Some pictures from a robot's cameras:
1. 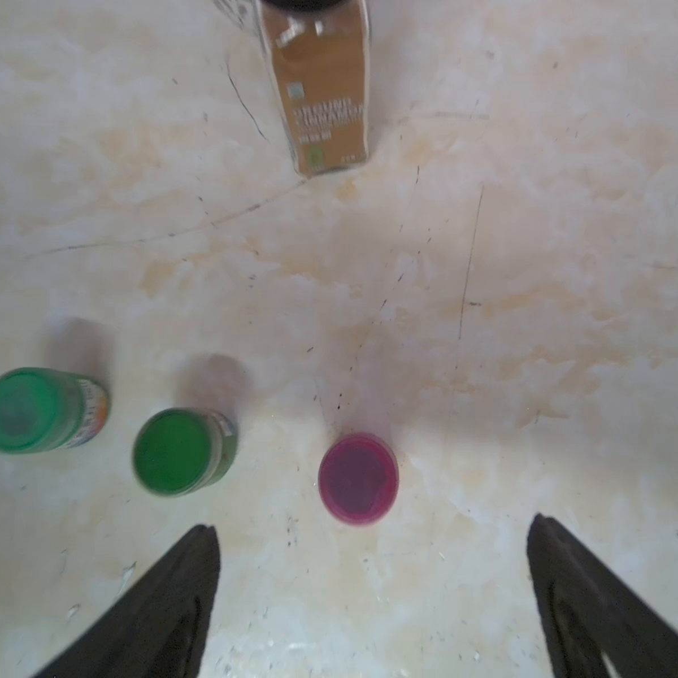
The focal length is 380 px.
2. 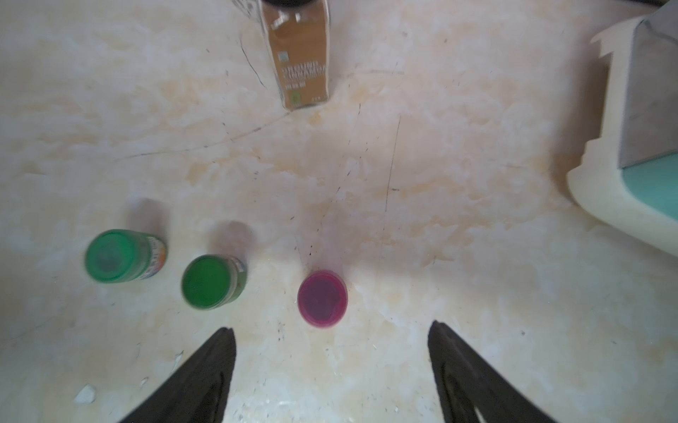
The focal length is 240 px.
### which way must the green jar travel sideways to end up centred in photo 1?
Right

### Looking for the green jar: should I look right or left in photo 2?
Left

